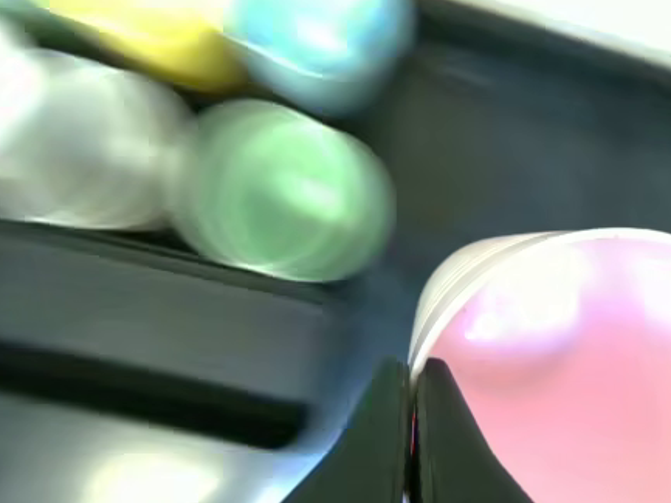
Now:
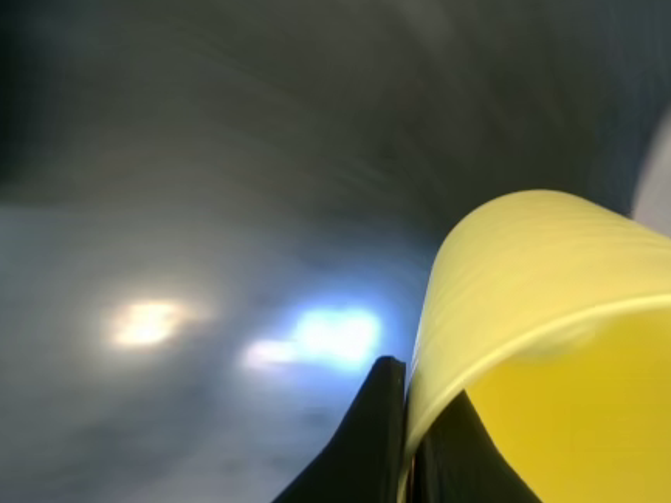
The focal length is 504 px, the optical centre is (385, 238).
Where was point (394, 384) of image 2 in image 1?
on the gripper
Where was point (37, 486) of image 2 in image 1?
out of view
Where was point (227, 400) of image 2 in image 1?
out of view
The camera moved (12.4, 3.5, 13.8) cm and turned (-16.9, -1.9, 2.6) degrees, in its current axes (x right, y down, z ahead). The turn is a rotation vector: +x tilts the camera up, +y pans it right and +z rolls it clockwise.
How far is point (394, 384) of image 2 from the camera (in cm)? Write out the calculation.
Match in image 1: it moves with the camera, so can't triangulate
Depth by eye ≈ 8.6 cm
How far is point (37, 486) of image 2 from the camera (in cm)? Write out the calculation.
Match in image 1: out of view, so can't triangulate
Depth by eye ≈ 20.2 cm
